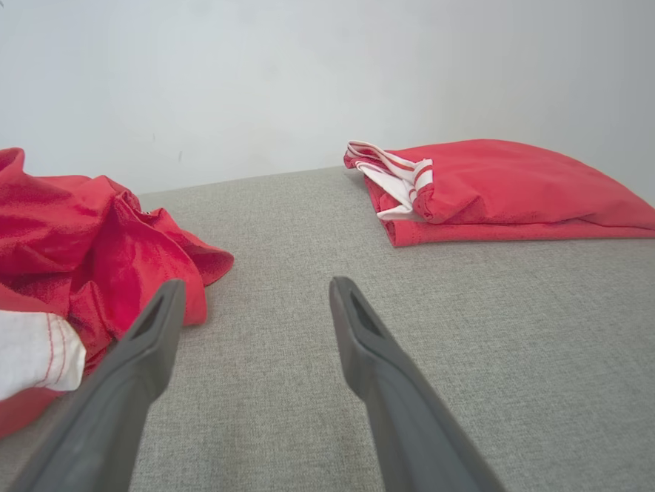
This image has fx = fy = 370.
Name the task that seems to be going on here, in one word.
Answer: Folding
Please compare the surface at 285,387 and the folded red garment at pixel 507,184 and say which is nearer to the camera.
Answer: surface at 285,387
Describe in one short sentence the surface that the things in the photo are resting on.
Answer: They are resting on a flat grey surface with a fabric-like texture, in front of a pale wall.
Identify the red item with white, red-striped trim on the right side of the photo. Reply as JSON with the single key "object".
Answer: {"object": "garment"}
